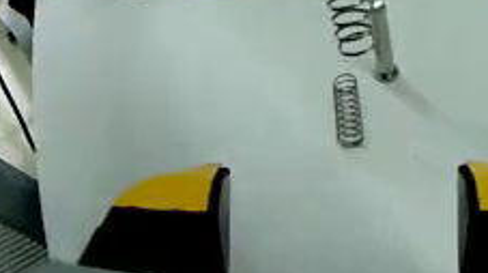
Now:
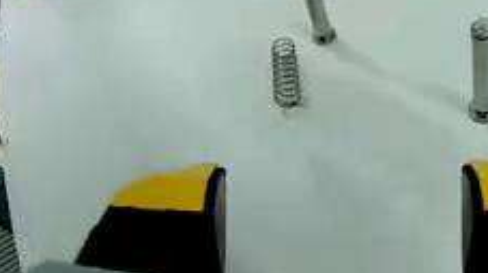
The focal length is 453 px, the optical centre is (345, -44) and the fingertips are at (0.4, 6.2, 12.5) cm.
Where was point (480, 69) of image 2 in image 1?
out of view
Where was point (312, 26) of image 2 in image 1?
[375, 62]
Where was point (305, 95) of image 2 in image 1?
[366, 135]
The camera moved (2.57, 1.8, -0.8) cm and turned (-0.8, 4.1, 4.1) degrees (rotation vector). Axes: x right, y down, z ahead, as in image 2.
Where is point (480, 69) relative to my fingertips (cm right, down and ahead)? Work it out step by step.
Same point in image 1: out of view, so can't triangulate
Depth by eye ≈ 20.0 cm
Right of the camera ≈ 6.3 cm
Down from the camera ≈ 5.3 cm
Offset = (right, down, depth) − fingertips = (6.3, 5.3, 20.0) − (0.4, 6.2, 12.5) = (5.9, -0.9, 7.5) cm
Between the fingers? no
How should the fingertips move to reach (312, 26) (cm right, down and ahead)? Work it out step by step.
Same point in image 1: (375, 62)
Lens distortion: small
Without the rotation = (375, 62) rotated by (0.8, -4.1, -4.1) degrees = (350, 54)
Disparity in x = 350 − 312 = 38 px
Pixels from centre = 350 − 345 = 5 px
Depth = (focal length × move right − pixels from centre × move ahead) ÷ disparity = (453 × 2.57 − 5 × (-0.8)) ÷ 38 = (1164.21 − (-4)) ÷ 38 = 1168.21 ÷ 38 = 30.7 cm
Right of the camera = (x − centre x) × depth ÷ focal length = (312 − 345) × 30.7 ÷ 453 = -2.2 cm
Down from the camera = (y − centre y) × depth ÷ focal length = (26 − (-44)) × 30.7 ÷ 453 = 4.7 cm
Offset = (right, down, depth) − fingertips = (-2.2, 4.7, 30.7) − (0.4, 6.2, 12.5) = (-2.6, -1.5, 18.2) cm
Between the fingers? no
